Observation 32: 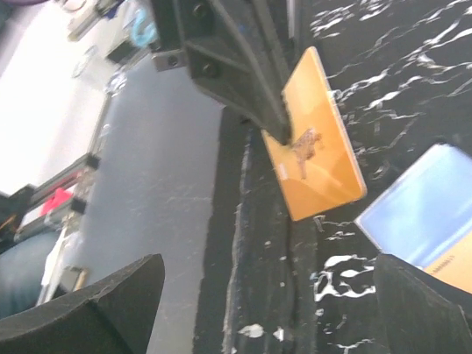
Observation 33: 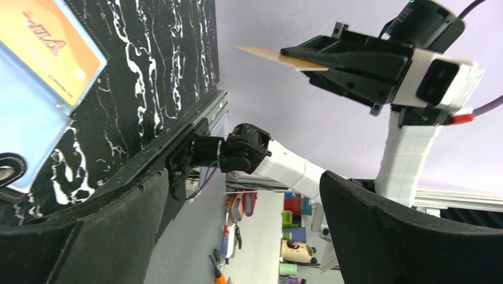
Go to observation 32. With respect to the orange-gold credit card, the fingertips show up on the left side of the frame.
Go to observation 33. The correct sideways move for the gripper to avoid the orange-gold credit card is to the right.
